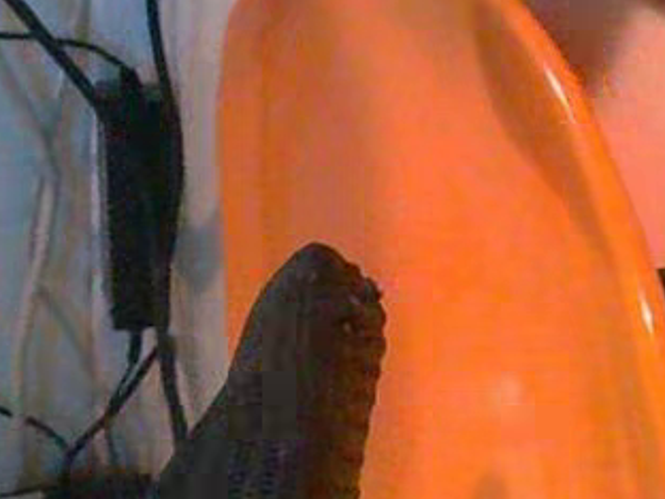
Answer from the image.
Looking at the spot at [58, 175] and the spot at [318, 374], what sits nearer the lens is the spot at [318, 374].
The camera is separated from the spot at [657, 318] by 78 mm.
The scene depth at the spot at [316, 378] is 78 mm.
The distance from the camera to the spot at [256, 429] is 72 mm.
The spot at [273, 26] and the spot at [316, 378] are 140 mm apart.
